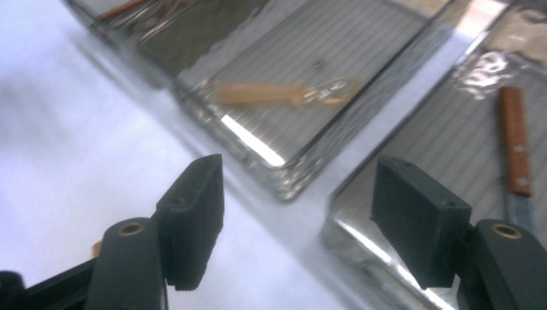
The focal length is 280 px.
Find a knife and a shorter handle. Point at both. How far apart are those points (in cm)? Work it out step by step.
Knife: at (511, 106), depth ≈ 22.7 cm
Shorter handle: at (230, 93), depth ≈ 25.8 cm
Offset in the image plane ≈ 23.4 cm
Depth offset = 25.8 - 22.7 = 3.1 cm
Straight-line distance = sqrt(offset in the image plane^2 + depth offset^2) = sqrt(23.4^2 + 3.1^2) = 23.6 cm
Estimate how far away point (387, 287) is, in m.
0.175
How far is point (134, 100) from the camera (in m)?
0.284
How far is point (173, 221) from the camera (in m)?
0.068
